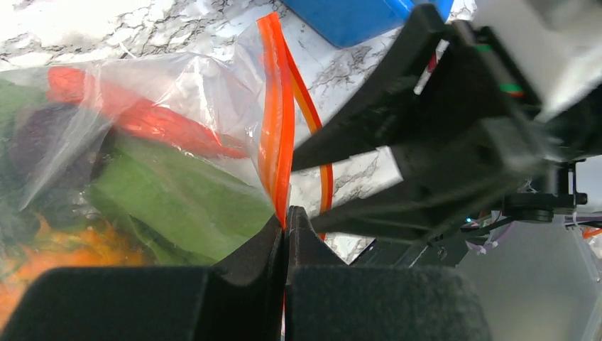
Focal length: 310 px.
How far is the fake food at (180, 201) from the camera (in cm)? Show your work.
Physical span: about 7.5 cm
Edges: (153, 251), (203, 160)
Apparent span = sqrt((203 - 153)^2 + (251 - 160)^2) = 104 px
Distance from the camera = focal length * physical span / apparent span = 310 * 7.5 / 104 = 22.4 cm
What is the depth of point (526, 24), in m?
0.120
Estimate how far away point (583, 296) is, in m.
0.660
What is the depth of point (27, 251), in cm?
19.2
